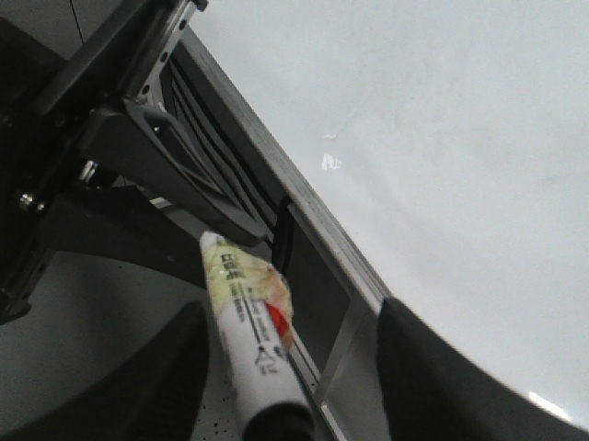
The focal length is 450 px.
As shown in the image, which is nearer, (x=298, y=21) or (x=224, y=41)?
(x=298, y=21)

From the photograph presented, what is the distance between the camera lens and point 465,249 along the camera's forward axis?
30.1cm

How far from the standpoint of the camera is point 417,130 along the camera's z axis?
13.29 inches

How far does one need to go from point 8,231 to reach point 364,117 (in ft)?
0.874

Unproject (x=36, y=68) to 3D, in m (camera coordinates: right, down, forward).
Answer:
(-0.089, -0.048, 0.154)

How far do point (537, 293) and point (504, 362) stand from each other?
4.6cm

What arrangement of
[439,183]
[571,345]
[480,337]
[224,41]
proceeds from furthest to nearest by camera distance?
[224,41], [439,183], [480,337], [571,345]

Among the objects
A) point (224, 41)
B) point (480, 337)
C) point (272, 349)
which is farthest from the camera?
point (224, 41)

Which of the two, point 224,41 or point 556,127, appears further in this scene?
point 224,41

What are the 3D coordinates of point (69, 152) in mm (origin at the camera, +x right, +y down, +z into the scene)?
(-82, -21, 163)

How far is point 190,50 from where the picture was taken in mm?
505

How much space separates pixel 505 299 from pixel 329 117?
198 mm

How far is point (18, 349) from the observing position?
938 mm

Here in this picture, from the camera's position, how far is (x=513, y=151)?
29.9cm

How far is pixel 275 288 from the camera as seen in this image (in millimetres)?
130

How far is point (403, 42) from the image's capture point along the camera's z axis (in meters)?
0.360

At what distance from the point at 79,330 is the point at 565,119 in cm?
98.8

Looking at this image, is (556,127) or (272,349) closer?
(272,349)

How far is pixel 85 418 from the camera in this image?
0.213ft

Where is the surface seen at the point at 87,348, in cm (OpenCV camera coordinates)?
(-44.2, 29.0, 95.5)

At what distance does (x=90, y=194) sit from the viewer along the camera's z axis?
16.4 centimetres

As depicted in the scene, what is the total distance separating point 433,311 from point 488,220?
7.0 cm

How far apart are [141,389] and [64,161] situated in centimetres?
11.7
